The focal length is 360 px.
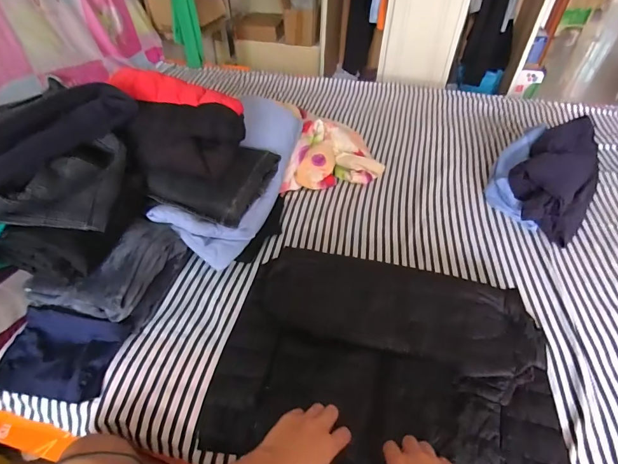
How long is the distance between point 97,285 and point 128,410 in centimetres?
21.9

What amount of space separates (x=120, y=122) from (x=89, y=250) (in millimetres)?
270

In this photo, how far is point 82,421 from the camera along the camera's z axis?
595 millimetres

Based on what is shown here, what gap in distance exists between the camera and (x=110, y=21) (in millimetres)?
1391

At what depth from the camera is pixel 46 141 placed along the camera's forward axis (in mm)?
587

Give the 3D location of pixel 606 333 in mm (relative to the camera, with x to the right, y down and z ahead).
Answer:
(579, 198, 718)

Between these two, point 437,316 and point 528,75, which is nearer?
point 437,316

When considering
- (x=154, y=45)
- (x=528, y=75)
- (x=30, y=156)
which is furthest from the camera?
(x=528, y=75)

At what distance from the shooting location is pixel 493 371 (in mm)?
620

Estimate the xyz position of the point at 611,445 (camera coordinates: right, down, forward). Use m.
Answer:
(0.466, 0.329, 0.570)

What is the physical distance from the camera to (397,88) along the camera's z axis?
1.779 metres

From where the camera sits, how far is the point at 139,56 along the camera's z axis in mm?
1582

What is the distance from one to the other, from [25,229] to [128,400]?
1.111 ft

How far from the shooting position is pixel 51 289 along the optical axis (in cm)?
61.8

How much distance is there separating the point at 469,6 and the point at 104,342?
6.751 ft

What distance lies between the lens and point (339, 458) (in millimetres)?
539

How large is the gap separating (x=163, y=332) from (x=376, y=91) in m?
1.476

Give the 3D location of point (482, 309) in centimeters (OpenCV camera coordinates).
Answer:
(32.8, 14.6, 69.2)

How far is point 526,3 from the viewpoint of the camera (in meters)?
1.930

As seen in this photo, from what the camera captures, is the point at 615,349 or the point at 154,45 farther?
the point at 154,45

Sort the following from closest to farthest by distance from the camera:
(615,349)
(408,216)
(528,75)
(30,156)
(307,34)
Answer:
(30,156), (615,349), (408,216), (528,75), (307,34)

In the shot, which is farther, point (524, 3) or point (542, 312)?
point (524, 3)

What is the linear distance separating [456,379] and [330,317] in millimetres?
239
